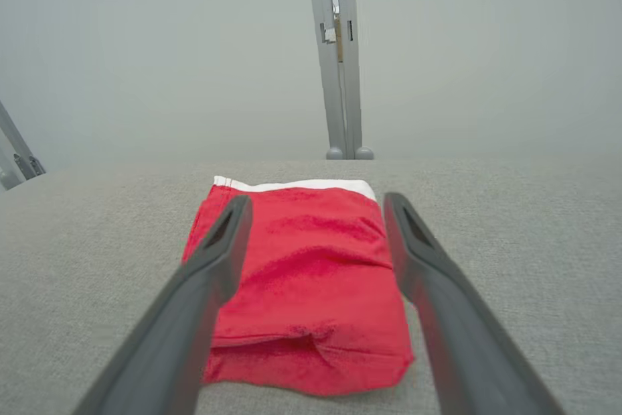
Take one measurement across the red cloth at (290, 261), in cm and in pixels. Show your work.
True size ≈ 16.5 cm
Endpoints: (278, 184), (313, 394)
Apparent size = √((313 − 278)² + (394 − 184)²) = 213 px
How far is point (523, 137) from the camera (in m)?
0.637
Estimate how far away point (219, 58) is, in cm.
71.4
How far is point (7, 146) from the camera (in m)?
0.958
